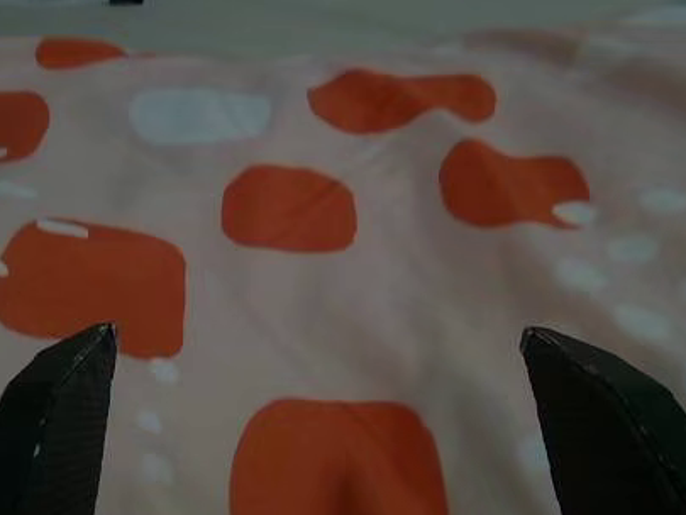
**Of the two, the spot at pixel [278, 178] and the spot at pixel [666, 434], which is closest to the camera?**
spot at pixel [666, 434]

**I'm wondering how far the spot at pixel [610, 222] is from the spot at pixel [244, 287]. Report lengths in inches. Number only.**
4.5

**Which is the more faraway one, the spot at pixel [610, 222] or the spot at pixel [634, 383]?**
spot at pixel [610, 222]

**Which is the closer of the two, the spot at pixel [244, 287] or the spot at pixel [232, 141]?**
spot at pixel [244, 287]

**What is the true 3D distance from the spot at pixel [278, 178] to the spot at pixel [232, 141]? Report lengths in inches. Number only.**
1.1

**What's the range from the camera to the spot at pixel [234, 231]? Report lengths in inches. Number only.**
9.1

